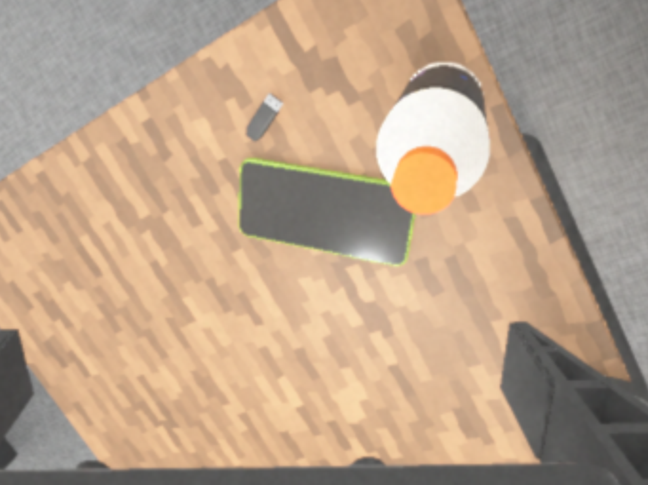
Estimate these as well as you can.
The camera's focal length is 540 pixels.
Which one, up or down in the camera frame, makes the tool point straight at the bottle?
up
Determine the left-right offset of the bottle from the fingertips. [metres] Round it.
right 0.08m
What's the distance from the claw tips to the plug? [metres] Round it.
about 0.35m
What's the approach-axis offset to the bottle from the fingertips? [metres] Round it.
about 0.17m
